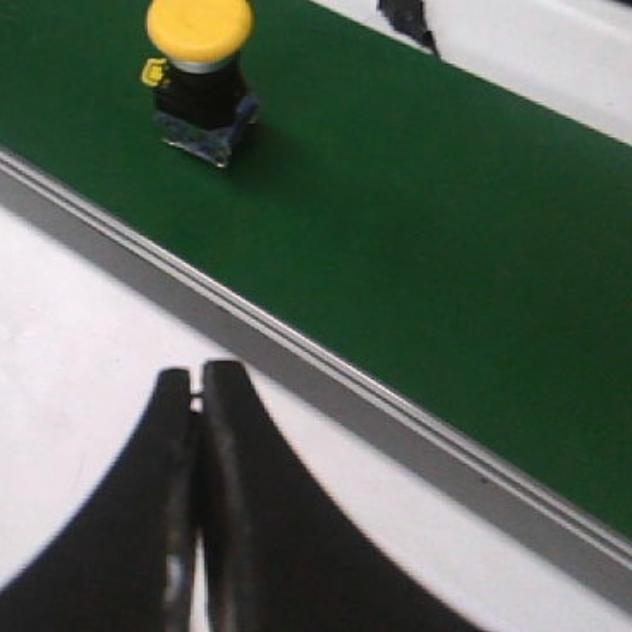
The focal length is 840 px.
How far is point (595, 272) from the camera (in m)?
0.325
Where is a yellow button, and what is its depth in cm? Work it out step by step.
Location: (198, 21)
Edge pixels: (146, 20), (251, 20)
Span in the image = 251 - 146 = 105 px
Actual span: about 3.6 cm
Distance from the camera = focal length * actual span / span in the image = 840 * 3.6 / 105 = 28.8 cm
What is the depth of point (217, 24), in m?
0.291
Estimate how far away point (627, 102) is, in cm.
44.5
